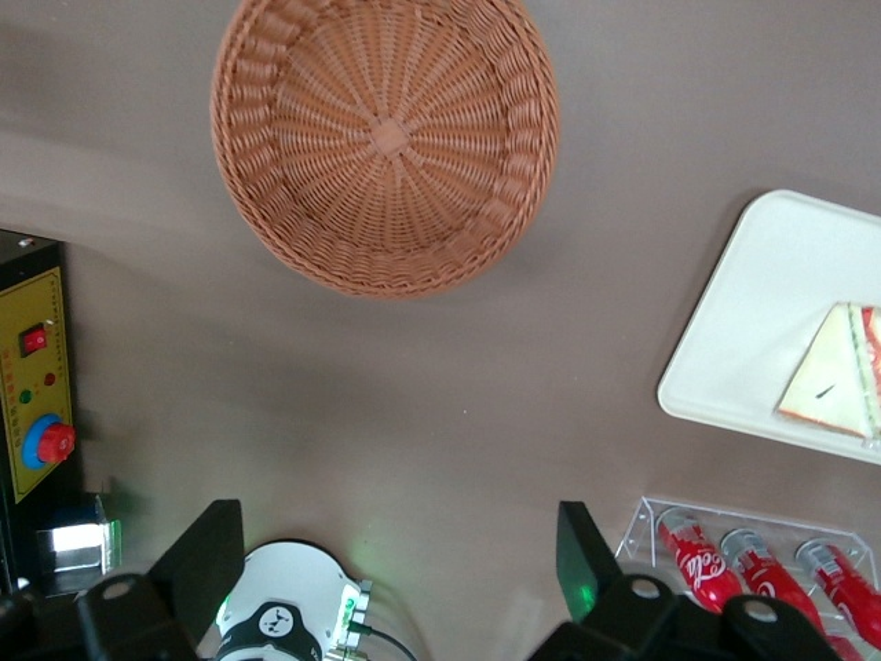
how far is the hand from the basket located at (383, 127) at the finger tips
A rough figure will do. Answer in a sentence.
The distance separating the basket from the fingertips is 41 cm.

